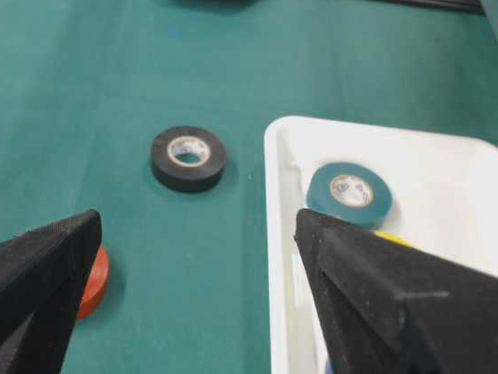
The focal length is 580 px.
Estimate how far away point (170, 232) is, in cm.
46.1
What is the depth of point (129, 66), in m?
0.588
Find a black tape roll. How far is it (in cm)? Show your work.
Position in the image: (196, 174)
Opposite edges: (151, 159), (225, 159)
Size in the image = 225 - 151 = 74 px
Physical size ≈ 6.3 cm
Distance from the camera = focal length * physical size / size in the image = 580 * 6.3 / 74 = 49.4 cm
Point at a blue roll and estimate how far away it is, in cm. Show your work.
Position in the image: (347, 192)
Opposite edges: (311, 179), (391, 206)
Size in the image = sqrt((391 - 311)^2 + (206 - 179)^2) = 84 px
Physical size ≈ 6.9 cm
Distance from the camera = focal length * physical size / size in the image = 580 * 6.9 / 84 = 47.6 cm
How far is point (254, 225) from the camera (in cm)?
47.8
